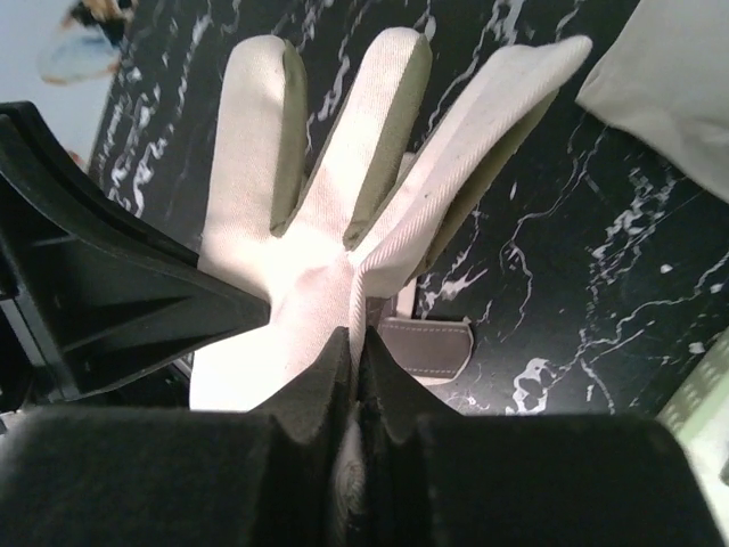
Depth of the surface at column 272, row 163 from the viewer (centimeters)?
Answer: Roughly 17.9 cm.
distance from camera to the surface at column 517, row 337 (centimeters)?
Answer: 30.5 cm.
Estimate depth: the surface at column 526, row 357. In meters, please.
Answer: Around 0.303 m.
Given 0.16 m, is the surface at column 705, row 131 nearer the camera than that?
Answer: No
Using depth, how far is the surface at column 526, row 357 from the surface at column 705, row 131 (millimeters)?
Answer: That's roughly 166 mm.
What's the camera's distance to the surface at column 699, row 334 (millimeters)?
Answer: About 257 mm from the camera.
